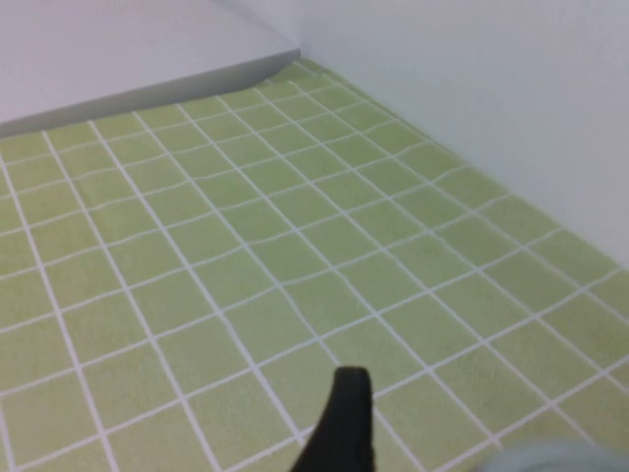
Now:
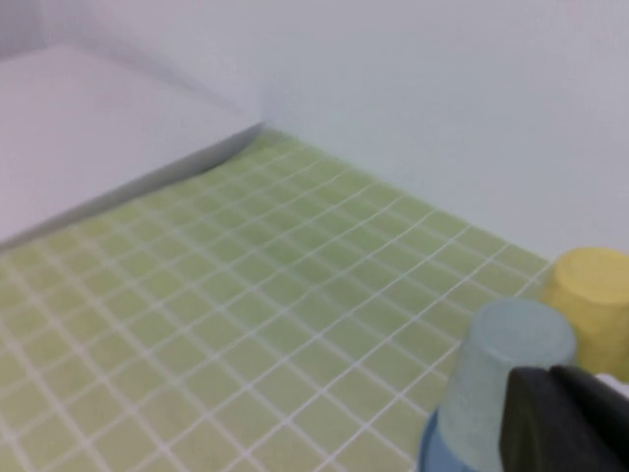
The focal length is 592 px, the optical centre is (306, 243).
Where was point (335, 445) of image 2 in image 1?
out of view
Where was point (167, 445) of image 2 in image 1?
out of view
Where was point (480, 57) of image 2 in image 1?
out of view
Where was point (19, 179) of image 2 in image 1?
out of view
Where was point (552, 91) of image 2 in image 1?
out of view
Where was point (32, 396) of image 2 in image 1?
out of view
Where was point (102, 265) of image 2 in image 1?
out of view
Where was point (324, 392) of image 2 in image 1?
out of view
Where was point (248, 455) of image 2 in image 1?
out of view
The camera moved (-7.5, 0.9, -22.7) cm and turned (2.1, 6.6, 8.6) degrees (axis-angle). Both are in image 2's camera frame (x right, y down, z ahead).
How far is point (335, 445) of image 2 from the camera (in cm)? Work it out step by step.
Match in image 1: out of view, so can't triangulate
Depth by eye ≈ 41.0 cm
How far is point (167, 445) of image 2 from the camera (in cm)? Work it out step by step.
Match in image 1: out of view, so can't triangulate
Depth by eye ≈ 41.6 cm
